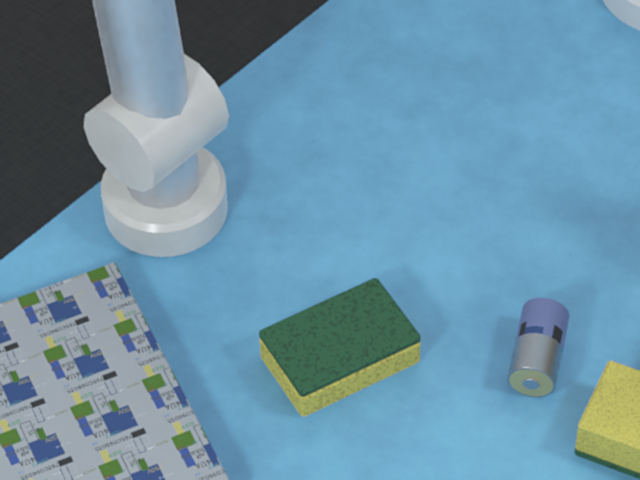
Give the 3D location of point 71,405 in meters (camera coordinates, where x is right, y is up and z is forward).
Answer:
(-0.165, -0.110, 1.411)

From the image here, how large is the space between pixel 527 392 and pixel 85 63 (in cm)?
138.5

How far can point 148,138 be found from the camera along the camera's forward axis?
143.0 cm

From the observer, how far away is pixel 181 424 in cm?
140.0

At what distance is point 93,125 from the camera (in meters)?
1.458

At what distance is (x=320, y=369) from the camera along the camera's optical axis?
142.0 centimetres

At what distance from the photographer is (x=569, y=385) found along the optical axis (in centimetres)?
144.6

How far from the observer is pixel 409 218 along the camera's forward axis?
5.057 feet

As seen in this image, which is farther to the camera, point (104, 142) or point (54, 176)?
point (54, 176)

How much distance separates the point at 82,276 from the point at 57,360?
0.239ft

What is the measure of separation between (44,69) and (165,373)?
133.6 cm

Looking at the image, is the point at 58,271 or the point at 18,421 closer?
the point at 18,421

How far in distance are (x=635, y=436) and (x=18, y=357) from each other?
1.361 ft

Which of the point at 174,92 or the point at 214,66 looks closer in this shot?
the point at 174,92

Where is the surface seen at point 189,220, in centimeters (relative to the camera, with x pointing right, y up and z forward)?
(-9.2, 1.4, 149.9)

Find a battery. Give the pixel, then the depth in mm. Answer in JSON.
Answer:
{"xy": [538, 347], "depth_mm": 1426}

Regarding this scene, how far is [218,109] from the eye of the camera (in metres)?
1.464

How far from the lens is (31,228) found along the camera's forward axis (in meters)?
2.537
